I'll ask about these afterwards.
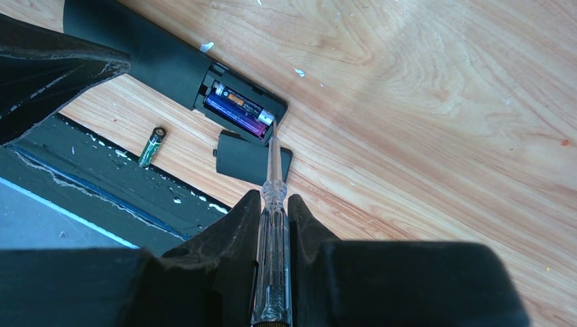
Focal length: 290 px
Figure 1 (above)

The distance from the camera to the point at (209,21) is 17.8 centimetres.
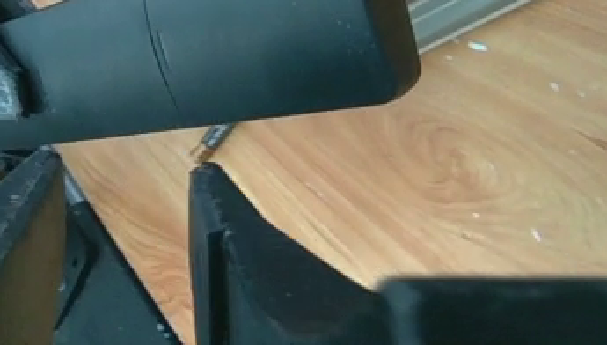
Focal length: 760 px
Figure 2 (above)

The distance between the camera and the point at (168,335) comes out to 43.4 centimetres.
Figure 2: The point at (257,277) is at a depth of 8.7 centimetres.
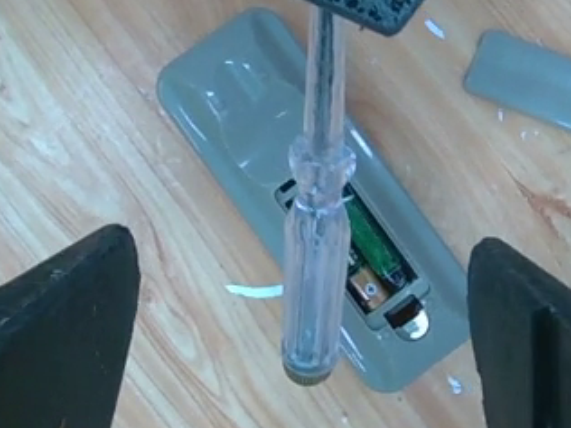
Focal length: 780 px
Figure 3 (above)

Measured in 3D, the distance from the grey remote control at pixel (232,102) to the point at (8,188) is 8.7 centimetres.
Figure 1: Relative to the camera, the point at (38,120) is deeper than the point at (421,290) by 12.1 centimetres.
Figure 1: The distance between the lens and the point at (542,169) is 18.3 centimetres.
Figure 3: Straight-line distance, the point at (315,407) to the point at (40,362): 18.4 centimetres.
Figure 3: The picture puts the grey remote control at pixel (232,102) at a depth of 24.9 centimetres.
